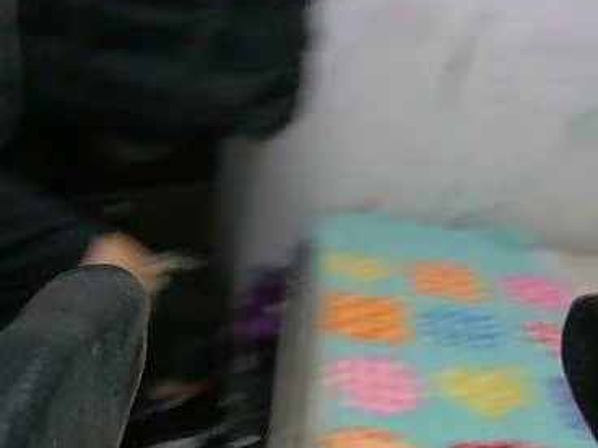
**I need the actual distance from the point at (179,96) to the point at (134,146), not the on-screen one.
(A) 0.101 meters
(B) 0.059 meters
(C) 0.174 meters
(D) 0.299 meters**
A

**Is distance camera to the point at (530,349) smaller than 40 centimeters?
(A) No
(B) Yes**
A

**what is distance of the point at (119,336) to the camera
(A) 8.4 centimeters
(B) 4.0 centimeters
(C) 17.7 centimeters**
A

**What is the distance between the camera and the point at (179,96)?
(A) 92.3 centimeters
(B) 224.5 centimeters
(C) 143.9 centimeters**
A

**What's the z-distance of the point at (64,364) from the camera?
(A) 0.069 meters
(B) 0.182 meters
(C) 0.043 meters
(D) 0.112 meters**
A

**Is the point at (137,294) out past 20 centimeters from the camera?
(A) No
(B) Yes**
A

